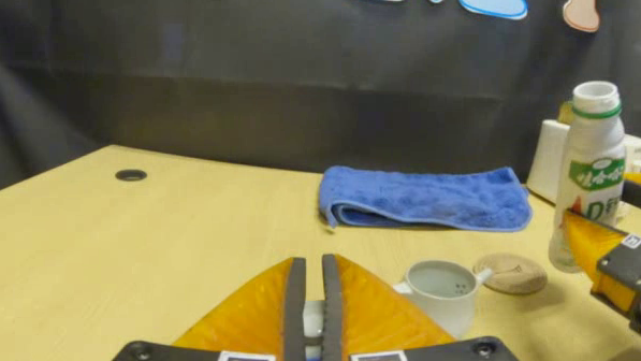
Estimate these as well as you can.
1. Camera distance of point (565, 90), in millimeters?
648
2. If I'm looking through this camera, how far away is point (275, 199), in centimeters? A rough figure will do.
56
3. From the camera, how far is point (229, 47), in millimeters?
593
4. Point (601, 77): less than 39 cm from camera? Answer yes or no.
No
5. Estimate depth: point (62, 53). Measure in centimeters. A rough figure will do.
55
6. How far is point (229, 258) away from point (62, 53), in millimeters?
629
